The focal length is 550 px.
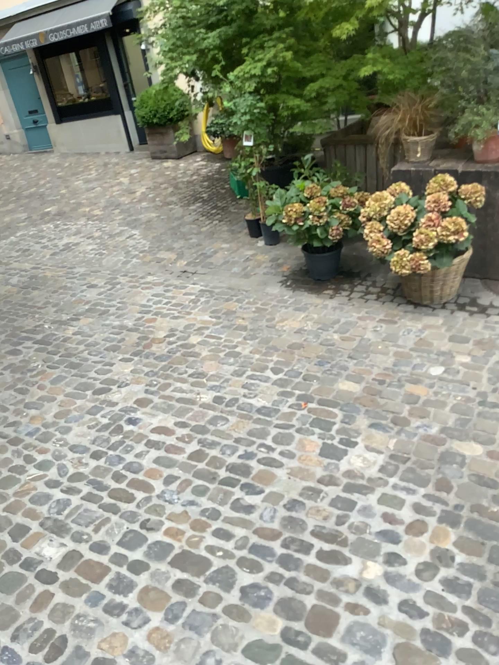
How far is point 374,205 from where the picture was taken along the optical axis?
3404mm

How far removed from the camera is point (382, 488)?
83.2 inches

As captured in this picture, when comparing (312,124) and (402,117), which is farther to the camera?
(312,124)

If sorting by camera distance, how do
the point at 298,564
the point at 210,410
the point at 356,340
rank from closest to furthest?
the point at 298,564 < the point at 210,410 < the point at 356,340

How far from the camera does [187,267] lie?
4.73 meters

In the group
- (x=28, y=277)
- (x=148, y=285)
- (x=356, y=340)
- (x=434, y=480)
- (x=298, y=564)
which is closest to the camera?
(x=298, y=564)

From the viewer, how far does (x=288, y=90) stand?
15.2ft

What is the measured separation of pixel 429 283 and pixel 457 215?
0.45 metres

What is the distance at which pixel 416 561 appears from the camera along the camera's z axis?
5.90 feet

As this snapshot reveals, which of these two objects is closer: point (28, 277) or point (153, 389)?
point (153, 389)

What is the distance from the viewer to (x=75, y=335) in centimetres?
377

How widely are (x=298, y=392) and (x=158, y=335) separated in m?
1.20

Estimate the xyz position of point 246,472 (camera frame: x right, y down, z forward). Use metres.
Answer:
(-0.01, 0.61, 2.29)

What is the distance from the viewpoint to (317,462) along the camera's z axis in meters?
2.30

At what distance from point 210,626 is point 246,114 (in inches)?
162

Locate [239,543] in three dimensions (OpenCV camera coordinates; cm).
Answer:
(-3, 78, 196)

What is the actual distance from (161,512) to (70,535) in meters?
0.35

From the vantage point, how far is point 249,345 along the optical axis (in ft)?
10.8

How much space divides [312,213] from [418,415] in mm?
1840

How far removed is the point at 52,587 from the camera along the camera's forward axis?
6.24 ft

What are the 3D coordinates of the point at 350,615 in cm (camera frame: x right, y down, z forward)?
(31, 87, 165)

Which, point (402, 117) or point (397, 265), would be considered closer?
point (397, 265)

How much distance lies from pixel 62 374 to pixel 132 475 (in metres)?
1.17
